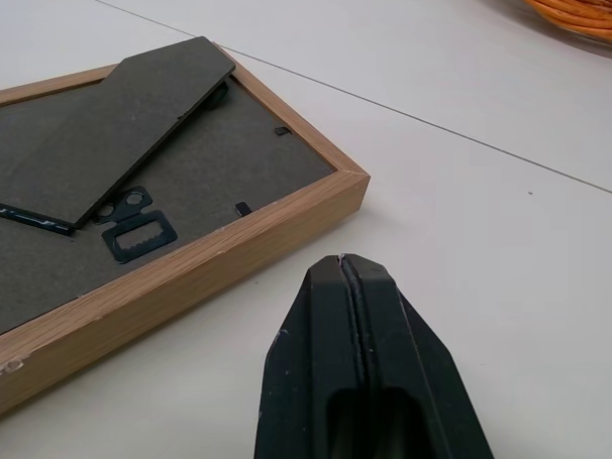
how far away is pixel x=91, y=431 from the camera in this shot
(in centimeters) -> 11.9cm.
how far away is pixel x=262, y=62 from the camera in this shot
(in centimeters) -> 26.6cm.
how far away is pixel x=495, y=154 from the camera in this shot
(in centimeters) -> 23.7cm.
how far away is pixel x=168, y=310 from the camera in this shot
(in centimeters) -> 13.4cm.
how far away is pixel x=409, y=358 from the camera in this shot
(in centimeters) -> 6.1cm.
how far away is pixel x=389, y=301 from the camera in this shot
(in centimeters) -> 7.1cm.
